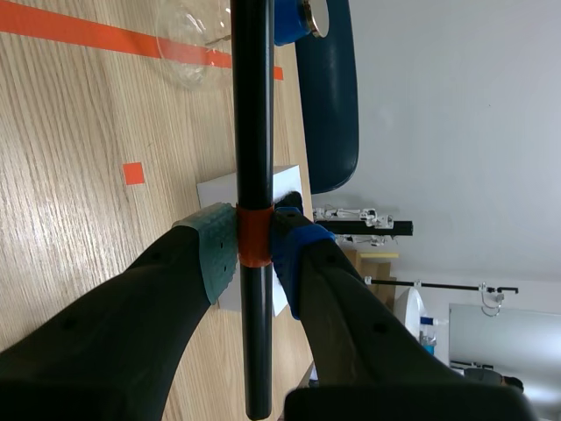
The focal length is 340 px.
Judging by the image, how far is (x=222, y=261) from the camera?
11.5cm

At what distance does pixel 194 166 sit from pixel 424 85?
3.882 feet

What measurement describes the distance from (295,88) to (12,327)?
523 mm

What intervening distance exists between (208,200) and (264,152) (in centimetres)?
27.5

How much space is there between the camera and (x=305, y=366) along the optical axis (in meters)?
0.65

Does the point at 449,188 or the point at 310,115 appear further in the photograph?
the point at 449,188

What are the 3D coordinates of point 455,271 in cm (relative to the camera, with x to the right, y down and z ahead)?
(124.9, 46.4, 251.3)

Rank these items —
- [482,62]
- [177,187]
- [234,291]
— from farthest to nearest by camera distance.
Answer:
[482,62] > [234,291] > [177,187]

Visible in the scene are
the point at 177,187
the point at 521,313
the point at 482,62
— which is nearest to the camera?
the point at 177,187

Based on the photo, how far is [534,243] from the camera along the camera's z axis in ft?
6.49

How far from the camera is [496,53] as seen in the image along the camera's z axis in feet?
3.68

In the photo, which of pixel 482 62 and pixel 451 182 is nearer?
pixel 482 62

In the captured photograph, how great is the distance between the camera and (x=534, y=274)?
7.460 ft

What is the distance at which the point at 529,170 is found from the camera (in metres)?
1.50

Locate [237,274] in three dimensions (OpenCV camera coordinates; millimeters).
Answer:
(-54, 74, 383)

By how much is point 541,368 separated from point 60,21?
3.16m

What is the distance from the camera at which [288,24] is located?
29.2 centimetres

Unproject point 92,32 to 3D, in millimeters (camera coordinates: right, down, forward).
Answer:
(-154, -140, 270)

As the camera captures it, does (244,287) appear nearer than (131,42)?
Yes

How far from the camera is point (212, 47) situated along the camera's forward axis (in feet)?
1.32

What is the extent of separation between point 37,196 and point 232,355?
30.4 centimetres

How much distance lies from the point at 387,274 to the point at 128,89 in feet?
8.68

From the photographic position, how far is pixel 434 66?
3.995 ft
